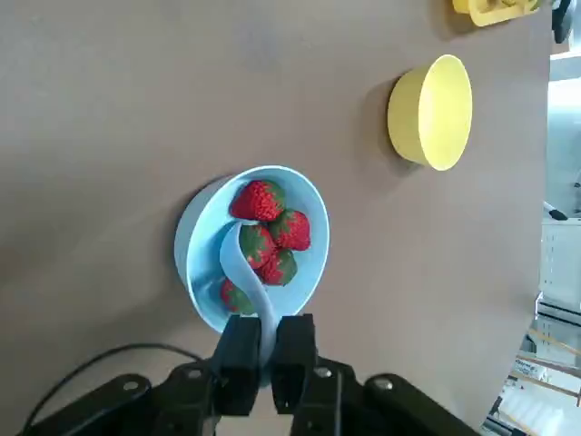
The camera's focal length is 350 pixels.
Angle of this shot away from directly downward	42 degrees
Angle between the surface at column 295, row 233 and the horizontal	23 degrees
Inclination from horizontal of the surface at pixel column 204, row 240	12 degrees
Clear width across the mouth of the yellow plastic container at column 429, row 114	11 centimetres
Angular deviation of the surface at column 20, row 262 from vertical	90 degrees
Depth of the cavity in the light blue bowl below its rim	4 centimetres
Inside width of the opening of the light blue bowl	11 centimetres
